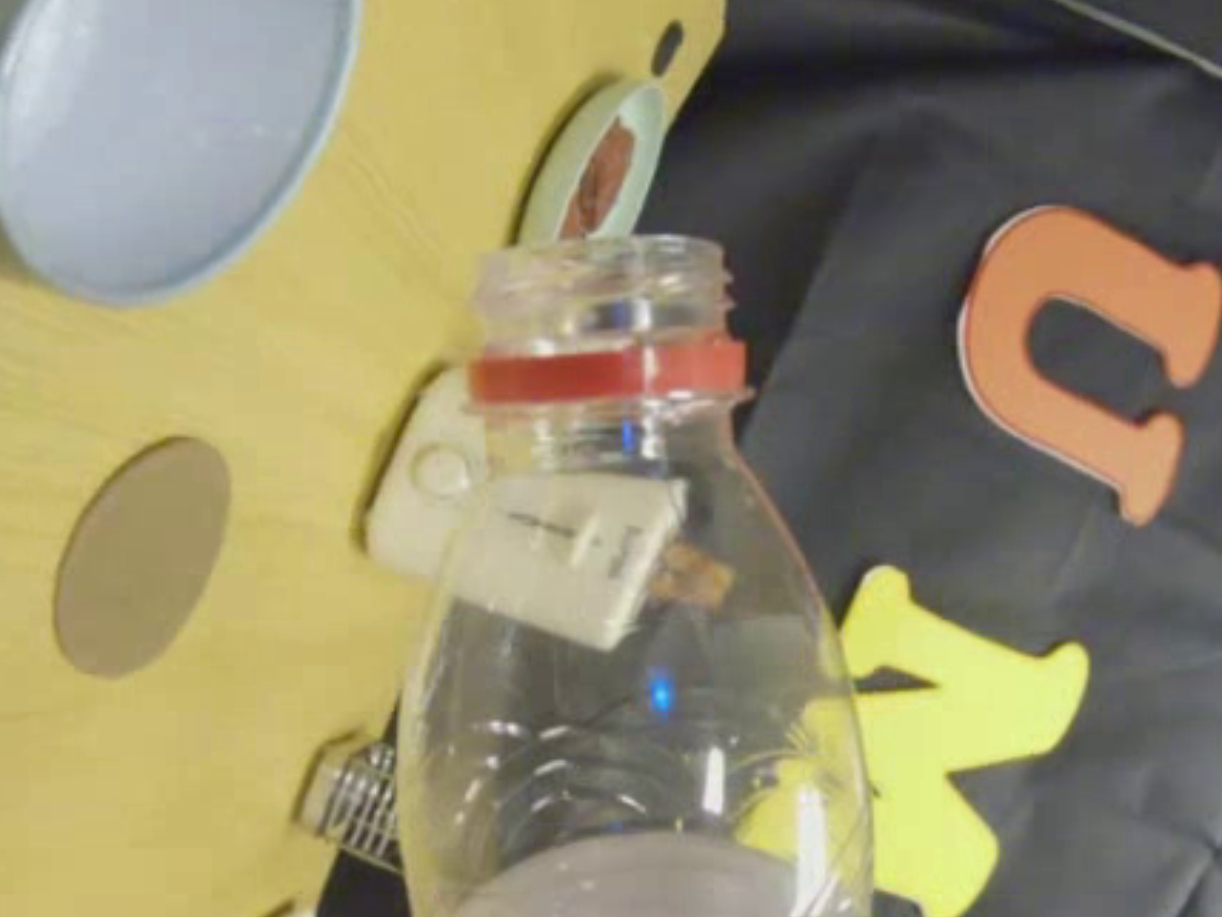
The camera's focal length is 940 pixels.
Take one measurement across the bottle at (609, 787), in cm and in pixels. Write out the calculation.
Actual size ≈ 5.8 cm
Endpoints: (400, 813), (862, 756)
Size in pixels = √((862 − 400)² + (813 − 756)²) = 466 px
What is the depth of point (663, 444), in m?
0.104
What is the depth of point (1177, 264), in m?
0.904
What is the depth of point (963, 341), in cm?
88.7
